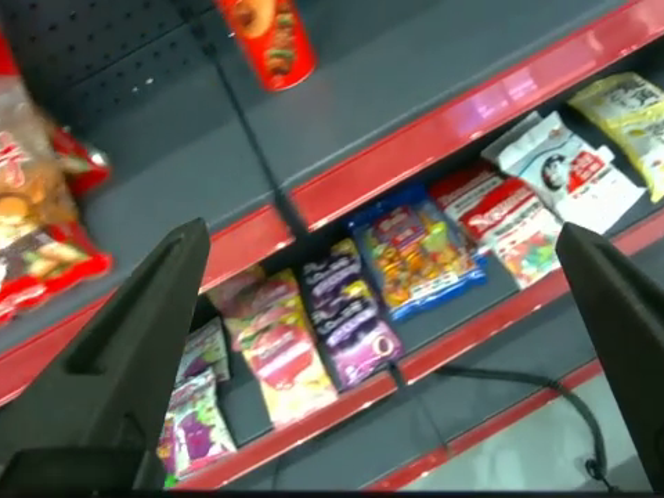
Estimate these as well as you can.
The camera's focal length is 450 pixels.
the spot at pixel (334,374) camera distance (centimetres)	73.2
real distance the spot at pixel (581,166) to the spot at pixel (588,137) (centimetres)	11.5
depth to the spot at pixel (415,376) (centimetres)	72.1
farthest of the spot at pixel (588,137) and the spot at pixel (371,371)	spot at pixel (588,137)
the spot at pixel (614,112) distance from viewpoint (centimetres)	81.1
